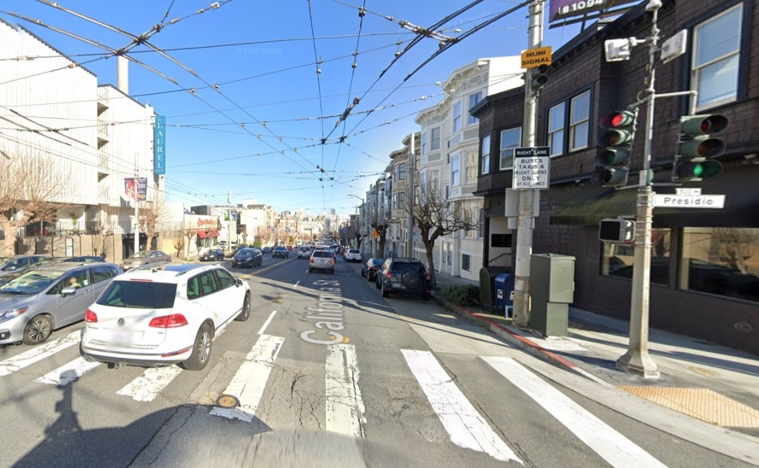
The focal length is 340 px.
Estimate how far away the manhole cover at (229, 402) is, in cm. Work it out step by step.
Edges: (215, 401), (239, 401)
Real size ≈ 28.2 cm
Size in pixels = 239 − 215 = 24 px
Distance from the camera = focal length × real size / size in pixels = 340 × 28.2 / 24 = 399.5 cm
